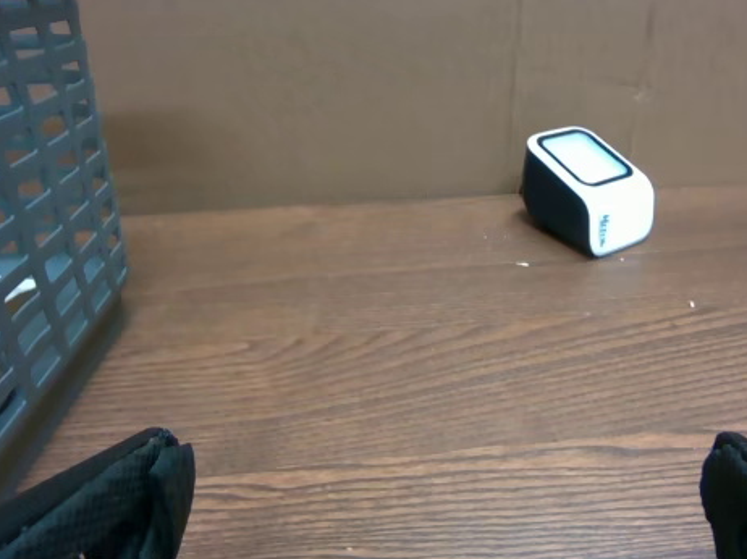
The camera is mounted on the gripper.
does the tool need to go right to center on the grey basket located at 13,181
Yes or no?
no
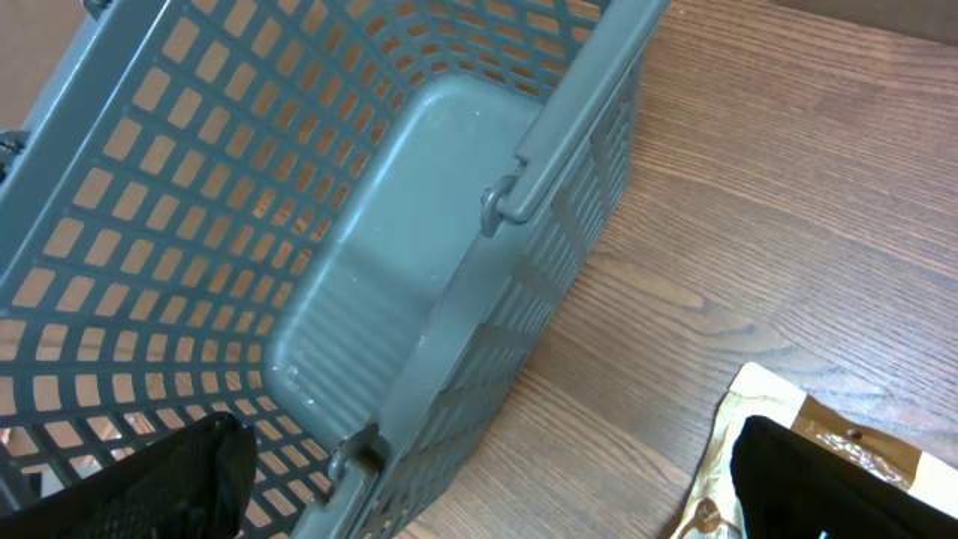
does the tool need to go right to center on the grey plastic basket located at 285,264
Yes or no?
no
